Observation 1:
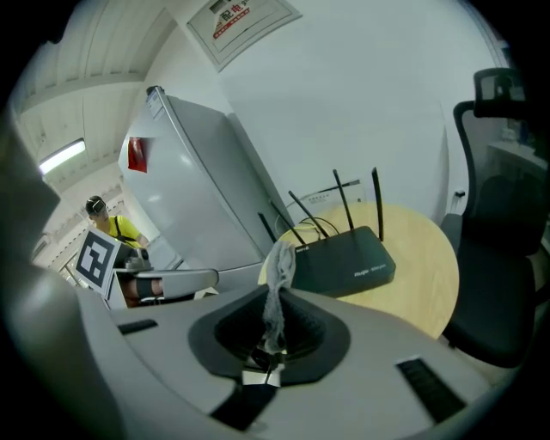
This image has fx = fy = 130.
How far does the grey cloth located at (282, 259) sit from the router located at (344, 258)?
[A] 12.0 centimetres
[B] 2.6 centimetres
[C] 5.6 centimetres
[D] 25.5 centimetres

[D]

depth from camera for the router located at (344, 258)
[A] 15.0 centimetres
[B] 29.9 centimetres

[B]

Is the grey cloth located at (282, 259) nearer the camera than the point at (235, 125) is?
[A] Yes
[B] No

[A]

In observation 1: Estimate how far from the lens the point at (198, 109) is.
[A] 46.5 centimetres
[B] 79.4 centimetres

[A]

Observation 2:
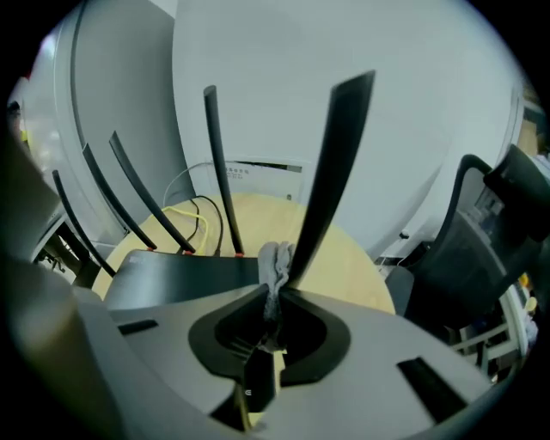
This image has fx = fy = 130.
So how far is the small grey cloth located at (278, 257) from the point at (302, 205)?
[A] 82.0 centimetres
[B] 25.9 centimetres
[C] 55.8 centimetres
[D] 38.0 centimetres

[B]

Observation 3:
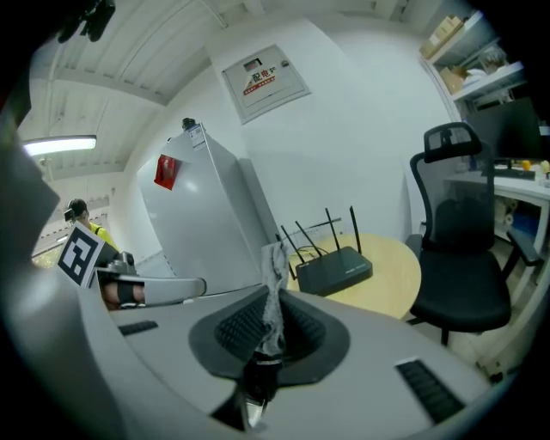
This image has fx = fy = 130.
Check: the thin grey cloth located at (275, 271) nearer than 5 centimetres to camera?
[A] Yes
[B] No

[B]

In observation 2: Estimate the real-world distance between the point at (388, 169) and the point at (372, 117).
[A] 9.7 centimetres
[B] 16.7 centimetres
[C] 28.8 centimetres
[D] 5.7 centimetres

[B]

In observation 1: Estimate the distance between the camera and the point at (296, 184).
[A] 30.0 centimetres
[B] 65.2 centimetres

[B]

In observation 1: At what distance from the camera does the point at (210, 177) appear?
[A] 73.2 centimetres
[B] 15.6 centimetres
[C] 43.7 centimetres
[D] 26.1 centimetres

[C]

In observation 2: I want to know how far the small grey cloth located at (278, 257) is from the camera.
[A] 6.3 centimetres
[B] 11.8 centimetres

[B]

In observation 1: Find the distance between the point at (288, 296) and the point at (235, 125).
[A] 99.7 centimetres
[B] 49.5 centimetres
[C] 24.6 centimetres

[A]

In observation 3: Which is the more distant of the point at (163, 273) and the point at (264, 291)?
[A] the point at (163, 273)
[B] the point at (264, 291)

[A]

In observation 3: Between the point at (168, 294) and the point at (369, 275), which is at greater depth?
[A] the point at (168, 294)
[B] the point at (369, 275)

[B]

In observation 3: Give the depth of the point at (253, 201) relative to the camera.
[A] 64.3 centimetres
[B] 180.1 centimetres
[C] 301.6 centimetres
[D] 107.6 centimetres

[D]

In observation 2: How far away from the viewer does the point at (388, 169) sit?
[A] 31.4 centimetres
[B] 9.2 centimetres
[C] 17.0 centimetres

[A]

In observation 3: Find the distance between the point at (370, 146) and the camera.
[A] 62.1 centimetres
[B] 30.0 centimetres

[A]

